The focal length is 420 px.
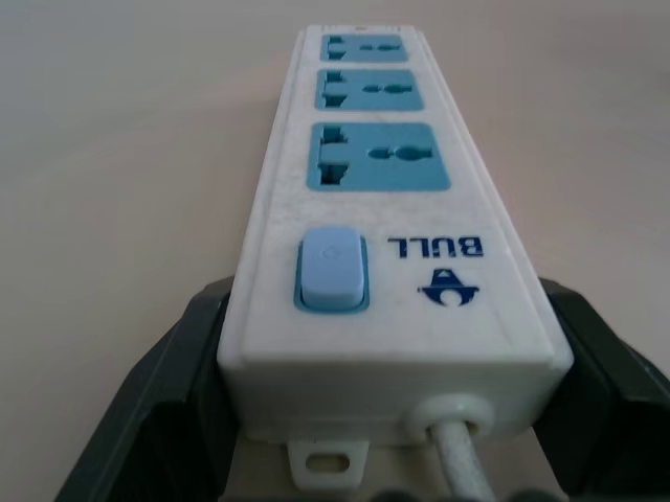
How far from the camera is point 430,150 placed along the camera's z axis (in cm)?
10.1

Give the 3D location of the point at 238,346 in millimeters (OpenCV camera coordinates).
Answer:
(-15, 15, 64)

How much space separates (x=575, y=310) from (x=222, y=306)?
62mm

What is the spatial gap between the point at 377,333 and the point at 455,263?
0.82 inches

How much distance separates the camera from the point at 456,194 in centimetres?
8.9

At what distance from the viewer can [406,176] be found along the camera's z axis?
9.4cm

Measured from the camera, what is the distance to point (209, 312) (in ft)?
0.241

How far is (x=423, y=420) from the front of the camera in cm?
6.7

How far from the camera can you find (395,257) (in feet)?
0.250

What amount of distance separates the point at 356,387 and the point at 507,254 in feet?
0.119

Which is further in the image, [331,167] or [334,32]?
[334,32]

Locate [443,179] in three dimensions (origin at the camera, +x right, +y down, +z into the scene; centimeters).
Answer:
(2.4, -1.6, 9.3)

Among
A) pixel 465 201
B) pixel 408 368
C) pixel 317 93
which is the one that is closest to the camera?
pixel 408 368

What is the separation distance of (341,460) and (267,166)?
0.066 metres

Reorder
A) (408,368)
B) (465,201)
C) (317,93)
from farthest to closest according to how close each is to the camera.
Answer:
(317,93) → (465,201) → (408,368)

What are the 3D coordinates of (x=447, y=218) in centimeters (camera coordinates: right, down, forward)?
(2.2, -0.7, 8.3)

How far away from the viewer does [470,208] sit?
0.085 metres

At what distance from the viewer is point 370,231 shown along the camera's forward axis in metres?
0.081

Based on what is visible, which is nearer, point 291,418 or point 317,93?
point 291,418

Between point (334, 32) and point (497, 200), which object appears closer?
point (497, 200)

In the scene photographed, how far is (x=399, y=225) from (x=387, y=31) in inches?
4.69

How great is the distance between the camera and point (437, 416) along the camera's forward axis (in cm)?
6.6

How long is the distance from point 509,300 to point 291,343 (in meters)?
0.036
